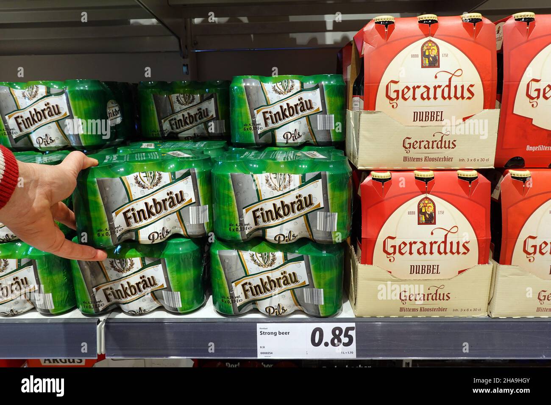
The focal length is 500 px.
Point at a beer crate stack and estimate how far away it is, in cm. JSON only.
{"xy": [421, 165], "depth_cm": 73.0}
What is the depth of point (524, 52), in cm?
70.8
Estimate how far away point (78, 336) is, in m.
0.733
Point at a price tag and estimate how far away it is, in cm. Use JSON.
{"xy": [306, 340], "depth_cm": 73.9}
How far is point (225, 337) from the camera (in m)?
0.734
